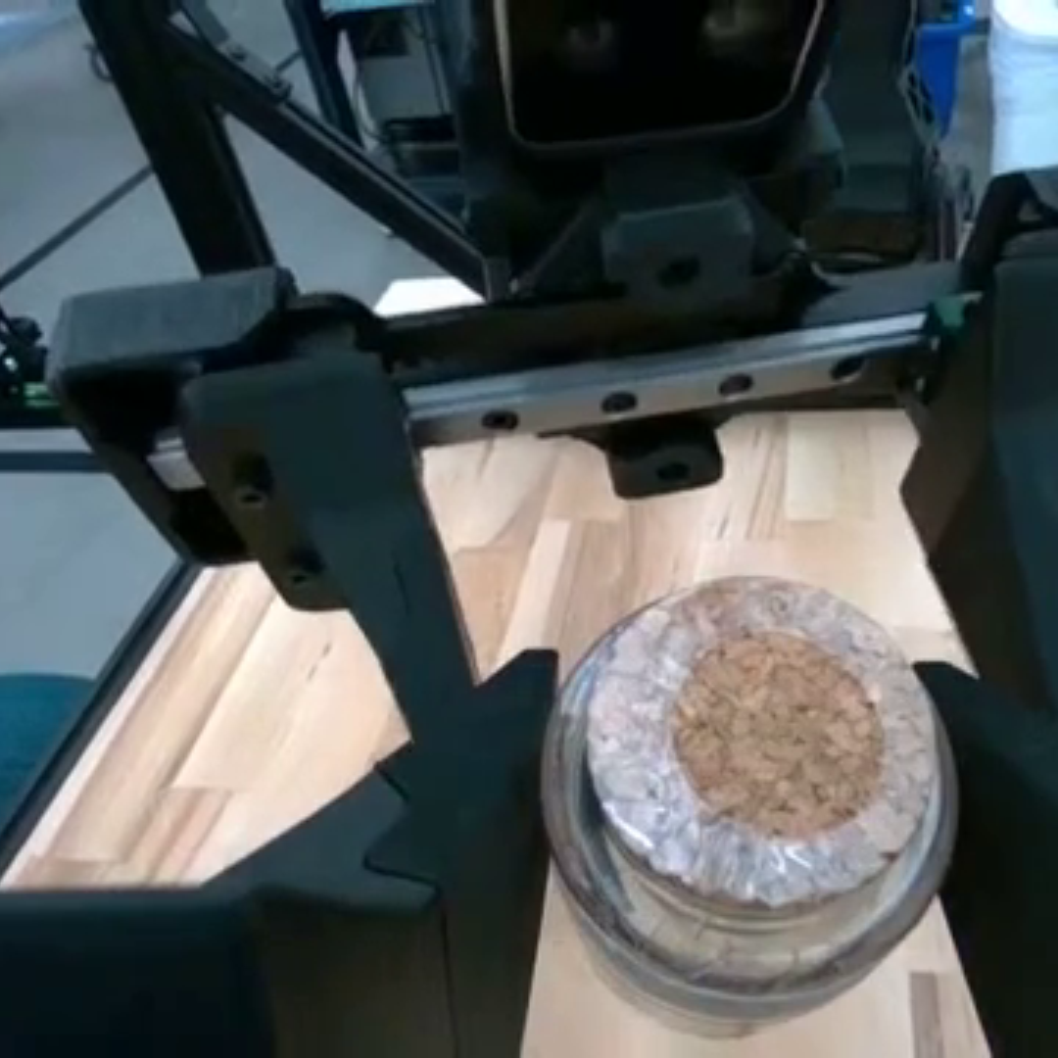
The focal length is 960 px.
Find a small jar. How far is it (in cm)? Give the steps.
Position in the image: (747, 759)
Opposite edges: (662, 600), (832, 997)
Span in the image = √((832 − 662)² + (997 − 600)²) = 432 px
Real span ≈ 3.8 cm
Distance = focal length × real span / span in the image = 960 × 3.8 / 432 = 8.4 cm
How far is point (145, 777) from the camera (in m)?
0.422
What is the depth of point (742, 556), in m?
0.484
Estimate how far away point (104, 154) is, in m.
3.418
